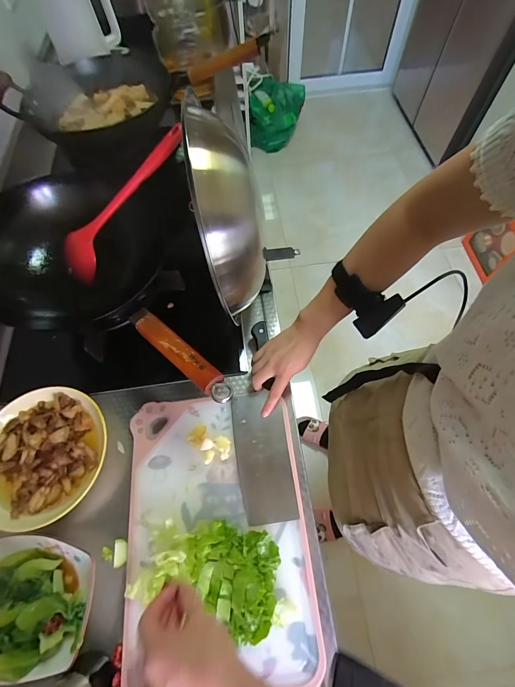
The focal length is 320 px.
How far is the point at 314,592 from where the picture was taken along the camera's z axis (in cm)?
41.5

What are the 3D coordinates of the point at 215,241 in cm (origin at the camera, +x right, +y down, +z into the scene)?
(-5.7, -14.0, 43.5)

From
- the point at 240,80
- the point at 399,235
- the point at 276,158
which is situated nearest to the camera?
the point at 399,235

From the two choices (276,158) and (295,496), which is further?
(276,158)

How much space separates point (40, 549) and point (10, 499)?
3.49 inches

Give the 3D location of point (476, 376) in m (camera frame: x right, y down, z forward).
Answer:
(0.178, 0.027, 0.256)

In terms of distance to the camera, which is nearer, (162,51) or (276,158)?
(162,51)

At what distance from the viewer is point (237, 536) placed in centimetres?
43.4

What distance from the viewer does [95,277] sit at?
0.57 meters

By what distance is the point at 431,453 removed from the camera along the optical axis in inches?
13.29

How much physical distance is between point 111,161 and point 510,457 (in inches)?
30.40

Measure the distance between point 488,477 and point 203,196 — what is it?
42.9 cm

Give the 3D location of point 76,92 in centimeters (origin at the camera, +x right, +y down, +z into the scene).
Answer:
(-40.2, -55.8, 70.1)

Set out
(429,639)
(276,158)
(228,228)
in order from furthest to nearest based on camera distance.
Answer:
(276,158), (429,639), (228,228)

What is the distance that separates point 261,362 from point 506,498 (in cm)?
33.9

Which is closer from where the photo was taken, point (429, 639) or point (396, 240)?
point (396, 240)

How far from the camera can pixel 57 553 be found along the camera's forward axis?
17.05 inches

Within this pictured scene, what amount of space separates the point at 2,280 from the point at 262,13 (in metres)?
1.98

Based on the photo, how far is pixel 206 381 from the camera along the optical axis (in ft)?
1.26

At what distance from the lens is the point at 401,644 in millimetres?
1013

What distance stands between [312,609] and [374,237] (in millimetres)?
473

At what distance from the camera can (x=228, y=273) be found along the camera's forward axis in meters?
0.45

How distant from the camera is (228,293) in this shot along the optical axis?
0.46 metres
